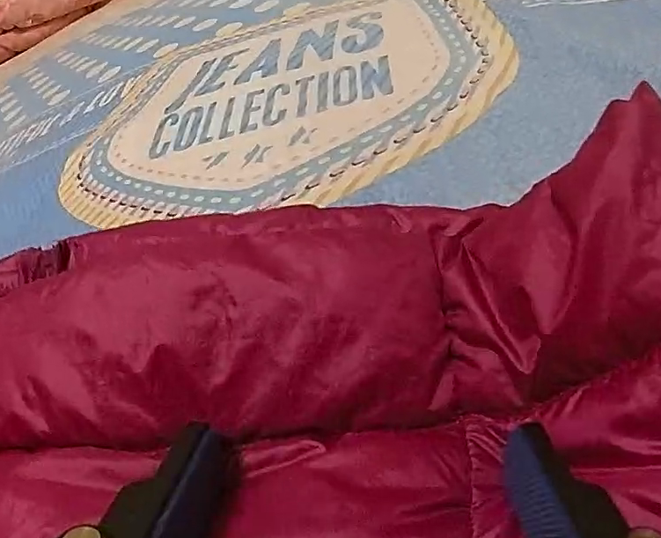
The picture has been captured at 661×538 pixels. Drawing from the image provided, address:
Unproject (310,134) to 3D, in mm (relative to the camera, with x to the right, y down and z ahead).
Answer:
(-12, -78, 309)

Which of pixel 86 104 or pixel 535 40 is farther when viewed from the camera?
pixel 86 104

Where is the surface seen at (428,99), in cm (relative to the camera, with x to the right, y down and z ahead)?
(5.6, -9.8, 29.9)

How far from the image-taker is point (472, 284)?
12.9cm

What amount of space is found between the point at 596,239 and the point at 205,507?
105 millimetres

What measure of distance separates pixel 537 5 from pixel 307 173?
0.798ft

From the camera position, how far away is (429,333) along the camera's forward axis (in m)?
0.125

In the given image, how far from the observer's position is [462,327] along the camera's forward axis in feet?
0.415

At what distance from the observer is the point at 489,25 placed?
0.351 metres

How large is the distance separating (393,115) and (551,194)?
0.594 feet

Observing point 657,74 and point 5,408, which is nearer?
point 5,408

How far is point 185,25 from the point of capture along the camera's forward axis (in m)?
0.598

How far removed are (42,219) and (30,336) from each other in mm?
250

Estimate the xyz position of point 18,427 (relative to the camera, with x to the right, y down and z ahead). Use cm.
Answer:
(-8.8, 4.3, 12.9)

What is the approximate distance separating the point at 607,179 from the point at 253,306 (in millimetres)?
92

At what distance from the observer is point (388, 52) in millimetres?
359

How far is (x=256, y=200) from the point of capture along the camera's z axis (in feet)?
0.909

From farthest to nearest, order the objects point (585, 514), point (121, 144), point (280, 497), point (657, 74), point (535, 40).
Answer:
point (121, 144) > point (535, 40) > point (657, 74) > point (280, 497) > point (585, 514)

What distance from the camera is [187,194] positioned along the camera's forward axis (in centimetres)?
30.5

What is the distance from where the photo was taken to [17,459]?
0.417 feet

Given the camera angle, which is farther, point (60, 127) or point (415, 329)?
point (60, 127)

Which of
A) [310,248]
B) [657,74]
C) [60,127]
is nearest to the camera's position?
[310,248]

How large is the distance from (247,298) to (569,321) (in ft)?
0.248
